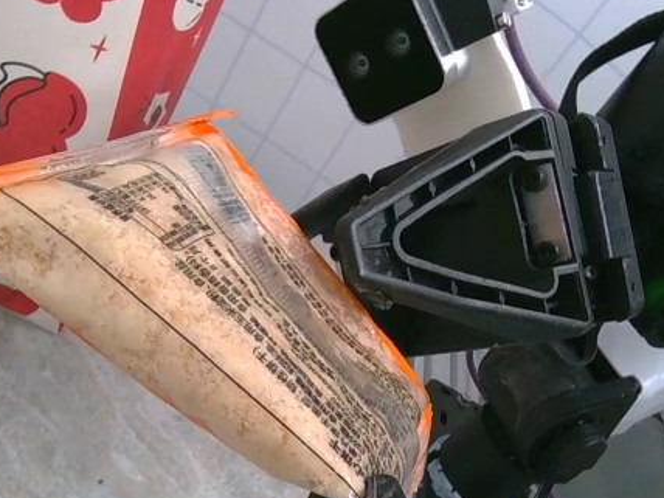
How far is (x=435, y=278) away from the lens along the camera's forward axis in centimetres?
14.8

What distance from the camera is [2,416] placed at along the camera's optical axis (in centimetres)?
30.3

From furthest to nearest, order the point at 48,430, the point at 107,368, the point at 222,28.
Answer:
the point at 222,28 → the point at 107,368 → the point at 48,430

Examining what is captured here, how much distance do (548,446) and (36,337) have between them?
0.308m

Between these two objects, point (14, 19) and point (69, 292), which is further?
point (14, 19)

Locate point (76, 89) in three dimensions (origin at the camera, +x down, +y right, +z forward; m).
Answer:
(-0.068, -0.109, 0.269)

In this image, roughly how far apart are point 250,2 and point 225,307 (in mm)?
582

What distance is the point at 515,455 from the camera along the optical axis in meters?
0.375

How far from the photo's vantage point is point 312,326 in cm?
11.3

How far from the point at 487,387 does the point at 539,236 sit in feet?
0.770

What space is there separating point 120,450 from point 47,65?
7.66 inches

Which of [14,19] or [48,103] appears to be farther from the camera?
[48,103]

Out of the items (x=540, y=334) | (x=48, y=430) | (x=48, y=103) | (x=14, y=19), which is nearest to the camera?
(x=540, y=334)

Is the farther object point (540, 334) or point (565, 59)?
point (565, 59)

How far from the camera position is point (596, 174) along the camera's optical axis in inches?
7.11

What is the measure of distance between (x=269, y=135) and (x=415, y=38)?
0.477 metres

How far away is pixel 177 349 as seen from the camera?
3.28 inches

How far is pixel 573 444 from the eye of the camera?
344 mm

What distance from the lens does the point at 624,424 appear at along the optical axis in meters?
0.368

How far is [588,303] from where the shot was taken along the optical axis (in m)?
0.170

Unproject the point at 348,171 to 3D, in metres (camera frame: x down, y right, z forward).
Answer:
(-0.084, 0.018, 0.679)

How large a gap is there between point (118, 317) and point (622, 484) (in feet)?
2.029

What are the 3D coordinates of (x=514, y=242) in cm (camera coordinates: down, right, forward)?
(-0.2, 5.2, 17.1)
